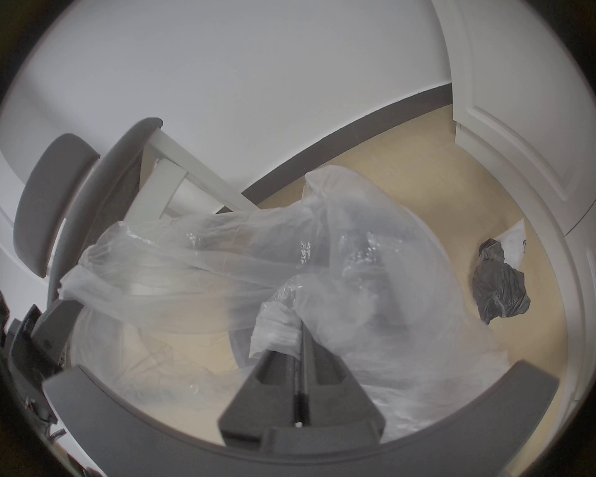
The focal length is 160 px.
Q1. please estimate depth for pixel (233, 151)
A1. roughly 48.8 cm

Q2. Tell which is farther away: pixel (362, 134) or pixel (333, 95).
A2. pixel (362, 134)

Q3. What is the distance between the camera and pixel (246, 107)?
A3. roughly 37.6 cm

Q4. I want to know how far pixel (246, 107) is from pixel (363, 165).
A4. roughly 40.9 cm

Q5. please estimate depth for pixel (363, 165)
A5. roughly 47.5 cm

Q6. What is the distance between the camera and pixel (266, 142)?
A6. roughly 48.5 cm

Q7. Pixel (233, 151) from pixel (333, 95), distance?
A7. roughly 37.2 cm

